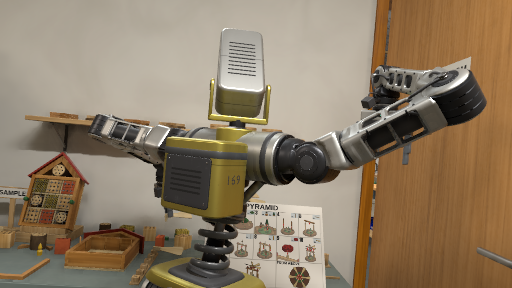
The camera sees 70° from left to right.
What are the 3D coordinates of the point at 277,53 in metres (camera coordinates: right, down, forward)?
(0.106, -0.445, 1.812)

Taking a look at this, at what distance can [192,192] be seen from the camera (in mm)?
784

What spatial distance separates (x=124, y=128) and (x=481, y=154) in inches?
41.37

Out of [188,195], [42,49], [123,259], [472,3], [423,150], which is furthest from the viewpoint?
[42,49]

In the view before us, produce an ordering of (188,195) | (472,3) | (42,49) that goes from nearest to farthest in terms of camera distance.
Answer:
(188,195) < (472,3) < (42,49)

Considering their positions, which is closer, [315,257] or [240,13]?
[315,257]

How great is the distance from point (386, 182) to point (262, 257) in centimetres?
75.5

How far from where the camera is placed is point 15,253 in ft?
4.48

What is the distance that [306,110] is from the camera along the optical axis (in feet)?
5.98

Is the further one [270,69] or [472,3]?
[270,69]

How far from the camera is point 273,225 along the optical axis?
4.354 ft

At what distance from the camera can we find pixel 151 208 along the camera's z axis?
5.810 ft

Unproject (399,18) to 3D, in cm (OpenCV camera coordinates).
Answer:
(66.8, -58.4, 171.5)

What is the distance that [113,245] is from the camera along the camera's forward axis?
4.822 ft

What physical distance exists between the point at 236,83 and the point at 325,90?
1015 mm

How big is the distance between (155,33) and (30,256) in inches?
42.79

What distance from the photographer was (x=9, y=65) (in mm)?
1722

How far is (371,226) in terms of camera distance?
518.5 cm

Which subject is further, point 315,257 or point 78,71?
point 78,71

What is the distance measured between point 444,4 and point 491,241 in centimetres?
83.4

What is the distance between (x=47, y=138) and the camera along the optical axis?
173.6 cm

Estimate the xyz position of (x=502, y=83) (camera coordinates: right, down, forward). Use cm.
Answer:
(65.8, -16.1, 98.4)

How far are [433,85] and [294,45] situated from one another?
121.3 centimetres
